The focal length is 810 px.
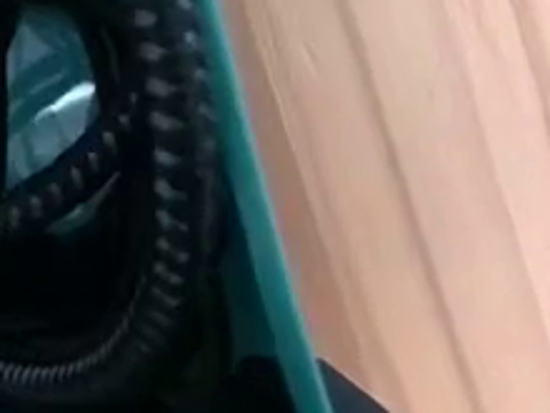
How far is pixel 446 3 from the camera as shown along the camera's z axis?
0.203 metres

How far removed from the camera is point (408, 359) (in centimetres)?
20.4

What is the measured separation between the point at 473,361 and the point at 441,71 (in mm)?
72

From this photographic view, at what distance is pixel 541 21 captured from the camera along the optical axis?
0.206m

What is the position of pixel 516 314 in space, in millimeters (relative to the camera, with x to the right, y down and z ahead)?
(60, 27, 206)

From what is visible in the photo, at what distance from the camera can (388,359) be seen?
20.3 centimetres

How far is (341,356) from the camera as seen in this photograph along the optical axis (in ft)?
0.663

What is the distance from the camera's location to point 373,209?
202mm

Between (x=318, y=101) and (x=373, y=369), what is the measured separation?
6.8 centimetres

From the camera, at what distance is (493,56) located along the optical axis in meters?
0.205

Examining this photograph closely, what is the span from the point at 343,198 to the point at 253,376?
11.0 centimetres

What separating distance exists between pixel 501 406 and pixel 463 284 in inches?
1.29

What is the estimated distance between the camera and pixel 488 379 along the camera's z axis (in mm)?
206

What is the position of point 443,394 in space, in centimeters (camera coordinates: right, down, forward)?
(4.2, 4.7, 20.5)

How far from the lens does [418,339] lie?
20.4 cm

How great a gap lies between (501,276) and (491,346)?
0.018m

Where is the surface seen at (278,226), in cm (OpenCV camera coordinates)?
(0.1, 0.5, 19.9)
